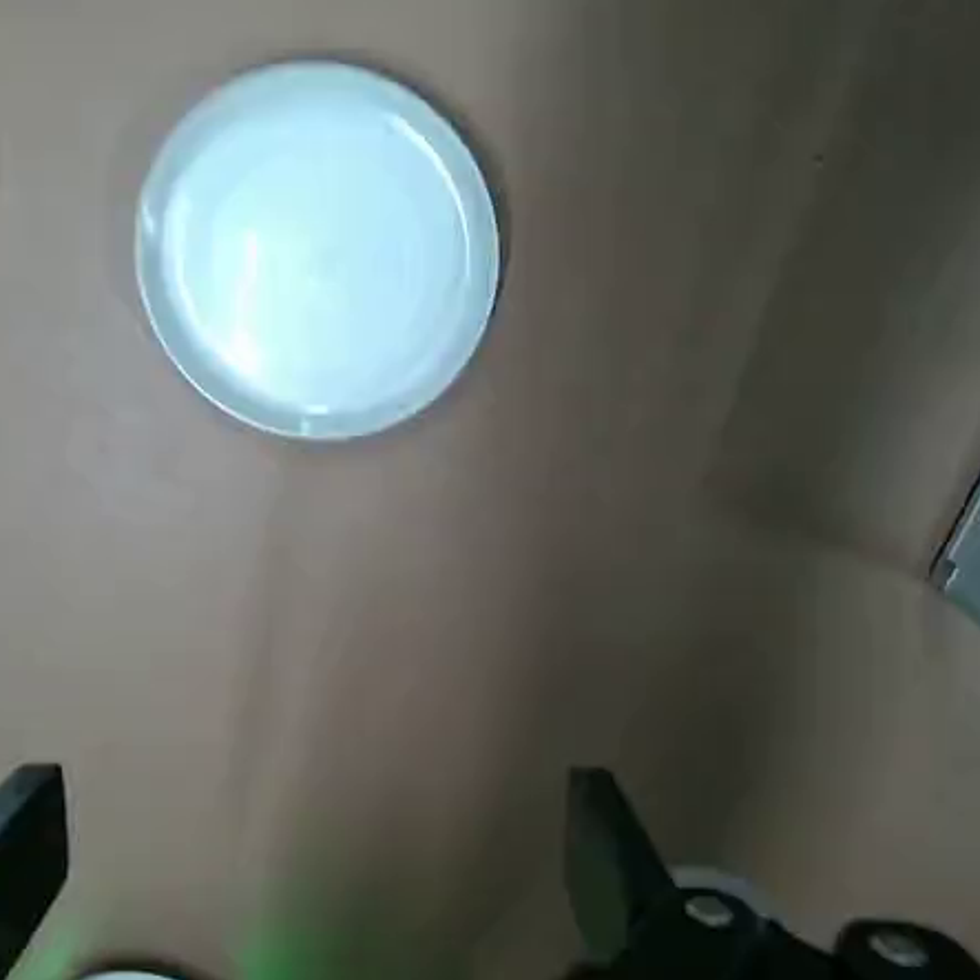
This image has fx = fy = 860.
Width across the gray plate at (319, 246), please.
It's about 7.4 inches across.

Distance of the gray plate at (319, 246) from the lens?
About 17.7 inches.

